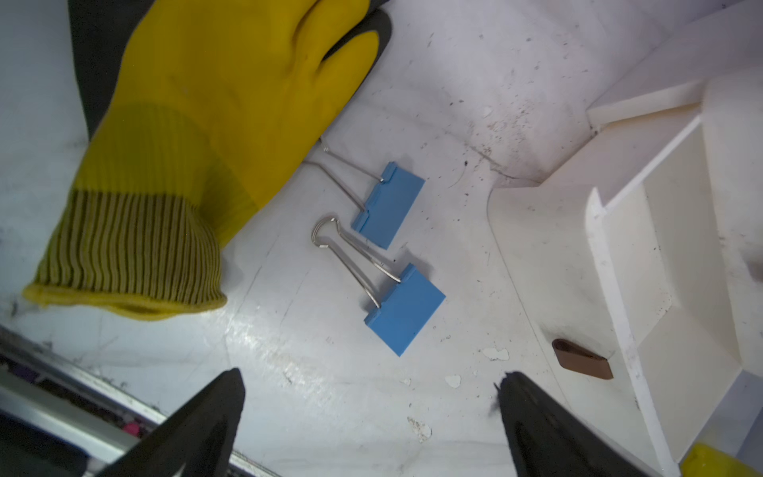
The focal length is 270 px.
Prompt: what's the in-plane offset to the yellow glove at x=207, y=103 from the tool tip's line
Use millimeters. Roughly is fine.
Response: 81 mm to the left, then 83 mm up.

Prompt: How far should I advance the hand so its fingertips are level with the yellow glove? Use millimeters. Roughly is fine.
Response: 79 mm.

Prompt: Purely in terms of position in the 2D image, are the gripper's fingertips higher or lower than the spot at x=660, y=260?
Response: Lower.

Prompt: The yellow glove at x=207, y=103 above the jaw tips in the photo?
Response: Yes.

